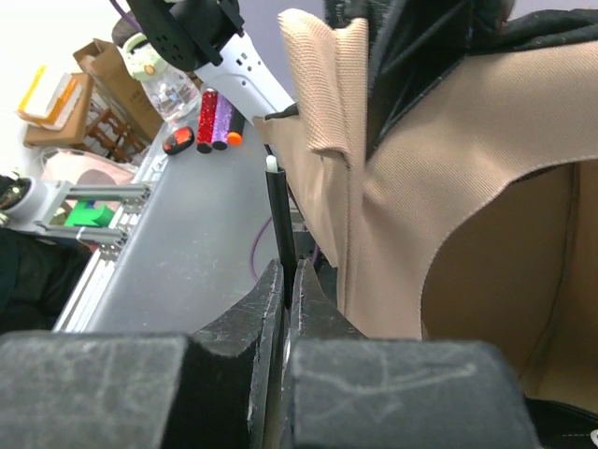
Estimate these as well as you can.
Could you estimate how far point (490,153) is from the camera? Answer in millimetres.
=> approximately 138 millimetres
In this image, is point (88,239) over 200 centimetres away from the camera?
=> nope
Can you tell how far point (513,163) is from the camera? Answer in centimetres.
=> approximately 13.8 centimetres
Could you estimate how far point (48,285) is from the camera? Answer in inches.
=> approximately 35.5 inches
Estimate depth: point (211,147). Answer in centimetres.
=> approximately 82.8 centimetres
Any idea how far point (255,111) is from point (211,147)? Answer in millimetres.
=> approximately 393 millimetres
